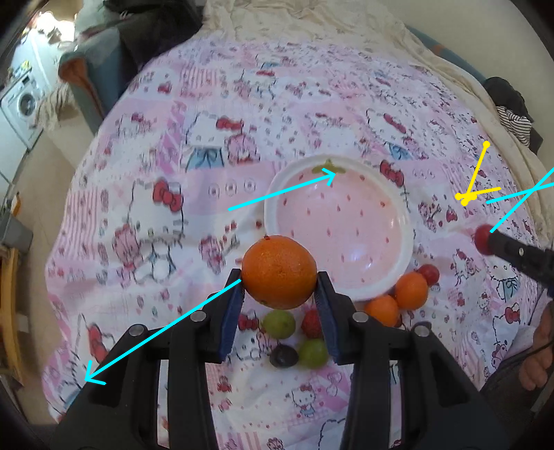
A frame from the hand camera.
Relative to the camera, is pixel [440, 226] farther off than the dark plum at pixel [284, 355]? Yes
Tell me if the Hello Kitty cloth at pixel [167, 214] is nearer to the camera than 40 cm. Yes
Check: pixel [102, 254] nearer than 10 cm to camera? No
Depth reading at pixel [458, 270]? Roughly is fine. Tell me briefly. Approximately 23 cm.
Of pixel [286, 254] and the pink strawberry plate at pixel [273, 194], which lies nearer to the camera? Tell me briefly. Closer: pixel [286, 254]
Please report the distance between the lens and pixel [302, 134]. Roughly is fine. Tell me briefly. Estimated at 31 cm.
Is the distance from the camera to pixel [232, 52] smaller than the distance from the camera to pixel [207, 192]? No
